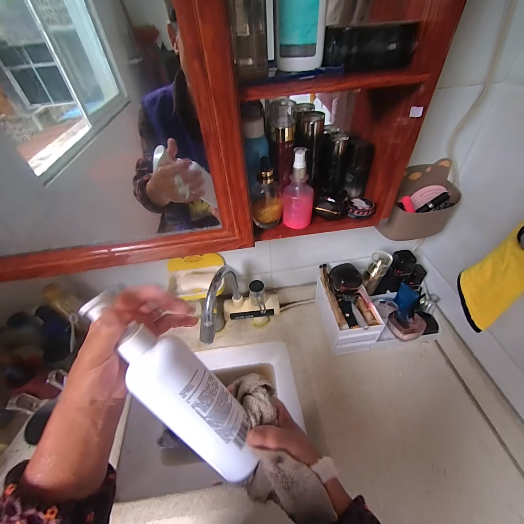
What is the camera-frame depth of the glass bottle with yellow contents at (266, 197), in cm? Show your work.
Opposite edges: (267, 157), (266, 229)
Actual size parallel to the image plane ≈ 12.8 cm
Size in pixels = √((267 − 266)² + (229 − 157)²) = 72 px
Focal length ≈ 250 px
Distance from the camera = focal length × actual size / size in pixels = 250 × 12.8 / 72 = 44.4 cm
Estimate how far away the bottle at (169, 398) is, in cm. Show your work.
Opposite edges: (89, 300), (256, 466)
Actual size parallel to the image plane ≈ 23.6 cm
Size in pixels = √((256 − 89)² + (466 − 300)²) = 235 px
Distance from the camera = focal length × actual size / size in pixels = 250 × 23.6 / 235 = 25.1 cm
